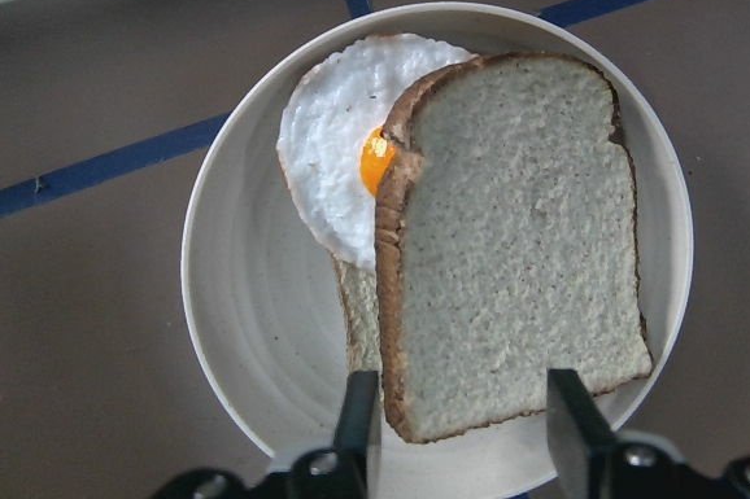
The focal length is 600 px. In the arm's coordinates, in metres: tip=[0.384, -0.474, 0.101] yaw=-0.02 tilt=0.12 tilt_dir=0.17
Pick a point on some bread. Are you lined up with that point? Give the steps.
Bread: at (506, 246)
Spot straight below the gripper: (436, 347)
Gap right in the picture ≈ 0.028 m
Gap up in the picture ≈ 0.033 m
Picture right, in the arm's axes = (cos(yaw), sin(yaw)) = (cos(-0.02), sin(-0.02)) = (1.000, -0.020)
Picture up, in the arm's axes = (-sin(yaw), cos(yaw)) = (0.020, 1.000)
Move = gap right × picture right + gap up × picture up = 0.028 × (1.000, -0.020) + 0.033 × (0.020, 1.000) = (0.029, 0.032) m
Goal = tip + move = (0.384, -0.474) + (0.029, 0.032) = (0.413, -0.442) m
Distance to move = √(0.029² + 0.032²) = 0.043 m
Lined up (within 0.02 m)? 0.043 ≥ 0.02, so no
